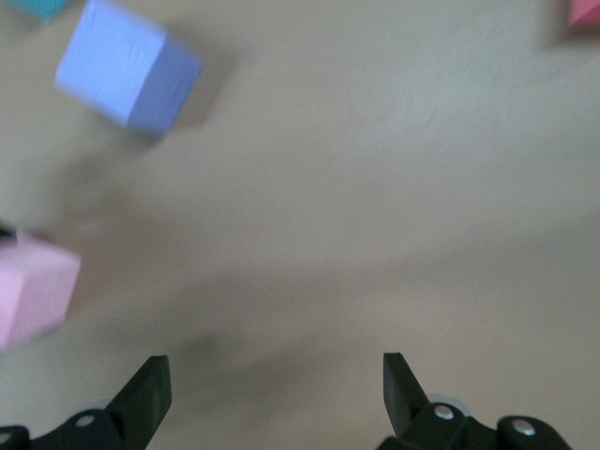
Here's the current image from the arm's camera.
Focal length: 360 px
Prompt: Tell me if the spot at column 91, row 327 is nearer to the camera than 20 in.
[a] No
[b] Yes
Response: [b] Yes

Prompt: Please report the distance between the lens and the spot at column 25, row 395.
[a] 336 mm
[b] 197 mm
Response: [a] 336 mm

